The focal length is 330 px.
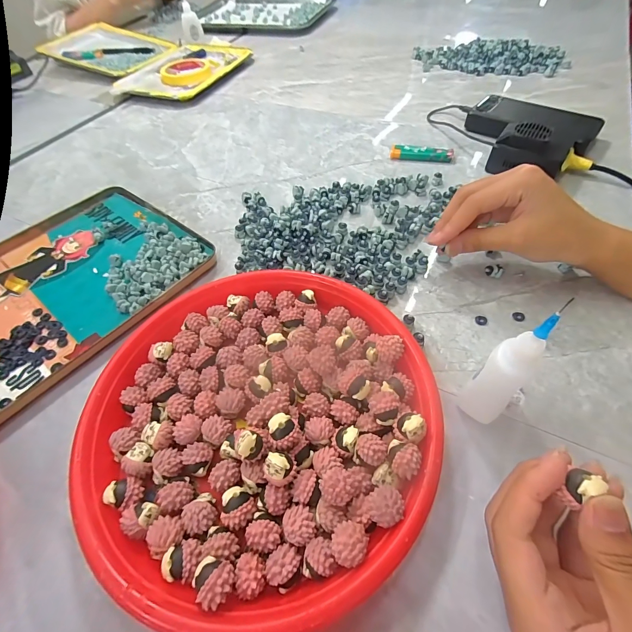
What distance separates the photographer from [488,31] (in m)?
0.751

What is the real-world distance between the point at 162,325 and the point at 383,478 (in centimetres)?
20.4

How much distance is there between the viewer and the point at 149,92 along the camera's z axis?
0.604 metres

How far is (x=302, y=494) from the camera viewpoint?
0.646ft

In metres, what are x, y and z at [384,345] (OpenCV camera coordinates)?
(0.048, 0.021, 0.236)

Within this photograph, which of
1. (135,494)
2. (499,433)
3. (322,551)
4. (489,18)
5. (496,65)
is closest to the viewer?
(322,551)

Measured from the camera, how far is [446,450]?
0.223 m

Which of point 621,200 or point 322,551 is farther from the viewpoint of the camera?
point 621,200

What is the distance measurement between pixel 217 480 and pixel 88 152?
1.814 feet

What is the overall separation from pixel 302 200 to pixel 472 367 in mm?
255

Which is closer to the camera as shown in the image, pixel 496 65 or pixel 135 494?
pixel 135 494

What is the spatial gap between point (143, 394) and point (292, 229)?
0.208 m

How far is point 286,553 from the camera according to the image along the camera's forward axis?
18.1 cm

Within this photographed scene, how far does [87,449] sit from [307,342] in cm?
16.4

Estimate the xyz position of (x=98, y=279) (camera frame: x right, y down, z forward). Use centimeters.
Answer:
(-22.4, -3.8, 34.3)

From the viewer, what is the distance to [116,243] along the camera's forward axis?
1.235 feet

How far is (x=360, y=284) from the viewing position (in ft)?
1.006

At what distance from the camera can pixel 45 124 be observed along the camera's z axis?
0.624 metres

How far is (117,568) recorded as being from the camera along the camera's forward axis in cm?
17.6

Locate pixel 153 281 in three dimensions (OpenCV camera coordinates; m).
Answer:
(-0.157, -0.033, 0.321)

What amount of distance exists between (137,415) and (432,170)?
420 millimetres

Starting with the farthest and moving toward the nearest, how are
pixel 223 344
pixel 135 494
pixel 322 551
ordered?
pixel 223 344 → pixel 135 494 → pixel 322 551

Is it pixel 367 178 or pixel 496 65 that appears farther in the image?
pixel 496 65
